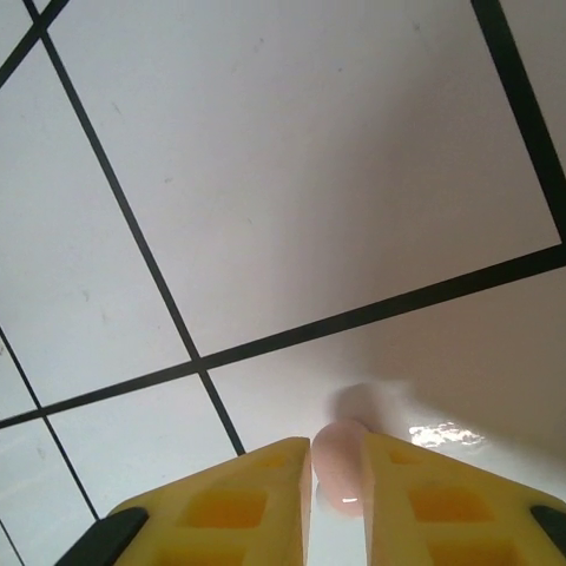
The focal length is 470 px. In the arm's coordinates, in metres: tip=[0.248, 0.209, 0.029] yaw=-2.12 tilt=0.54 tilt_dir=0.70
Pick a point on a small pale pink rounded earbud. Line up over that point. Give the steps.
Small pale pink rounded earbud: pixel (339, 484)
Where the gripper would land: (374, 414)
Error right in the picture ≈ -0.006 m
Error up in the picture ≈ -0.017 m
Picture right, in the arm's axes = (cos(yaw), sin(yaw)) = (cos(-2.12), sin(-2.12)) = (-0.522, -0.853)
Picture up, in the arm's axes = (-sin(yaw), cos(yaw)) = (0.853, -0.522)
Move = error right × picture right + error up × picture up = -0.006 × (-0.522, -0.853) + (-0.017) × (0.853, -0.522) = (-0.011, 0.014) m
Target = tip + move = (0.248, 0.209) + (-0.011, 0.014) = (0.237, 0.223) m
Length of the move = √((-0.011)² + 0.014²) = 0.018 m
Already lined up (within 0.02 m)? 0.018 < 0.02, so yes
